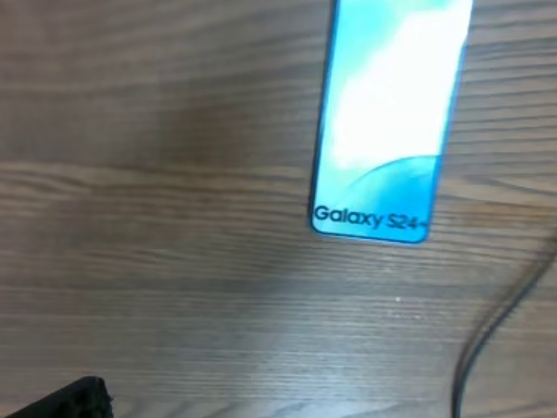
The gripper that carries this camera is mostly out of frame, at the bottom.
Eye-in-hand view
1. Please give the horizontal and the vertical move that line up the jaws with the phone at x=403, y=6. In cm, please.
right: 3.2 and up: 6.6
